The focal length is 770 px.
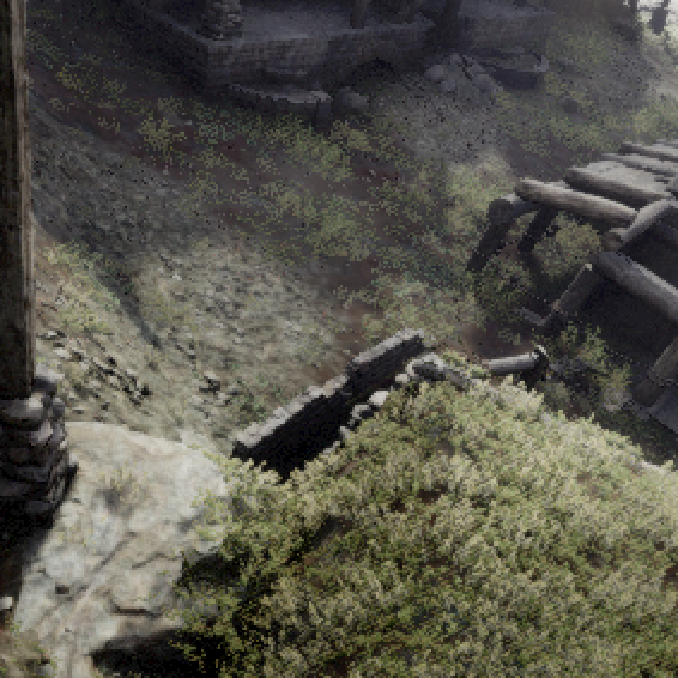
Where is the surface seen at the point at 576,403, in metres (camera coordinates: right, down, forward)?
(4.57, 1.24, 14.60)

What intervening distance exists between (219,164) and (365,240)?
11.6 ft

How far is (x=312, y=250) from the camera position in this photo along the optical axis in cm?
1564

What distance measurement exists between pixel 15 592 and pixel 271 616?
7.18ft

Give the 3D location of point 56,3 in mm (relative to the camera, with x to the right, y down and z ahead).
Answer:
(-6745, -8032, 18470)

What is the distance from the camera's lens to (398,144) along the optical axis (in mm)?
20216

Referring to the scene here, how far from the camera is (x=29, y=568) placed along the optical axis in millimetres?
6566

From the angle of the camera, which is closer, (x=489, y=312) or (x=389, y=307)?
(x=389, y=307)

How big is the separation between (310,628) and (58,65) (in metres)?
14.2

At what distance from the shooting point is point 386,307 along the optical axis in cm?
1512

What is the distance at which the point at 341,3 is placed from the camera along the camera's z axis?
22.9 m

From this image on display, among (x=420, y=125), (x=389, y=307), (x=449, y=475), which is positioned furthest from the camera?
(x=420, y=125)

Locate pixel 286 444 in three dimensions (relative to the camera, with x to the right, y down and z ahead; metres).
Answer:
(-0.75, 1.52, 11.11)

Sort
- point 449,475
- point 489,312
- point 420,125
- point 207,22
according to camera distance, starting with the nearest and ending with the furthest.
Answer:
point 449,475 < point 489,312 < point 207,22 < point 420,125

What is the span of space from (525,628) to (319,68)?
17.1 meters

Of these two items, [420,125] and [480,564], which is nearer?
[480,564]

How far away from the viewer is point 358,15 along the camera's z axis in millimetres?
21081

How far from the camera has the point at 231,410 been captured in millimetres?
11591

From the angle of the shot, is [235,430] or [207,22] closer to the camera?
[235,430]

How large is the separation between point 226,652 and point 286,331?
24.7 feet

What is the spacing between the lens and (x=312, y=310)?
14.3 metres

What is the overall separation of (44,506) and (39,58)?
12.2 metres

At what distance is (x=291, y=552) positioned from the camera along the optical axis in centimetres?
761
